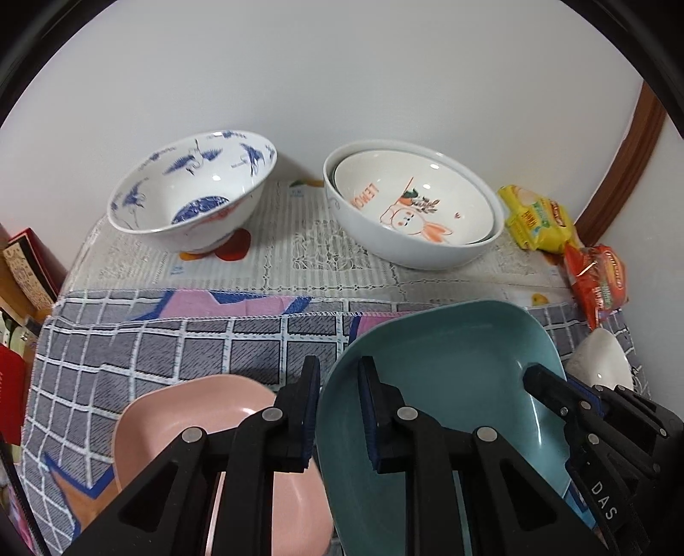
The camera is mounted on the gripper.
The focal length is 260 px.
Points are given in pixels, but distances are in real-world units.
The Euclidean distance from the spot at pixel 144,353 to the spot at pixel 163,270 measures 10 centimeters.
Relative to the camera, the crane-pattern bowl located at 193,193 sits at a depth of 27 centimeters.
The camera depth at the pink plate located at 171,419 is 14 centimeters.
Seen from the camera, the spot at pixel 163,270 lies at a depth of 23 centimeters.
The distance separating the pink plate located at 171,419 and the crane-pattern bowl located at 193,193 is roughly 25 centimeters.
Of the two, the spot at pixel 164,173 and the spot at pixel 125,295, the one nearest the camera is the spot at pixel 125,295.
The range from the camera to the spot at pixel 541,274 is 28 centimeters.
